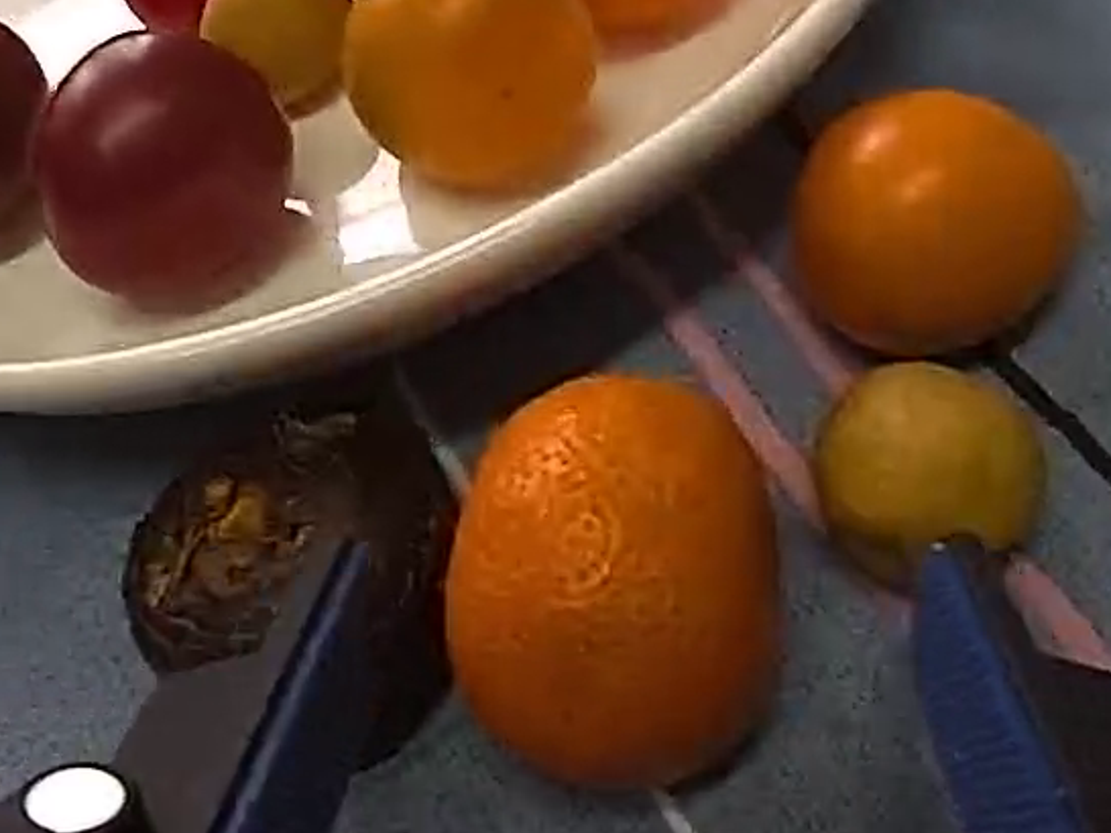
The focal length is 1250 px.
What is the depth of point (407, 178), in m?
0.197
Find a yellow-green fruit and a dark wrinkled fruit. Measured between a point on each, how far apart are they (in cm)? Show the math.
Yellow-green fruit: pixel (930, 469), depth ≈ 13.6 cm
Dark wrinkled fruit: pixel (232, 561), depth ≈ 13.7 cm
Offset in the image plane ≈ 8.1 cm
Depth offset = 13.7 - 13.6 = 0.1 cm
Straight-line distance = √(offset in the image plane² + depth offset²) = √(8.1² + 0.1²) = 8.1 cm
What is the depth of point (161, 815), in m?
0.075
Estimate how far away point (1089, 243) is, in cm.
17.7
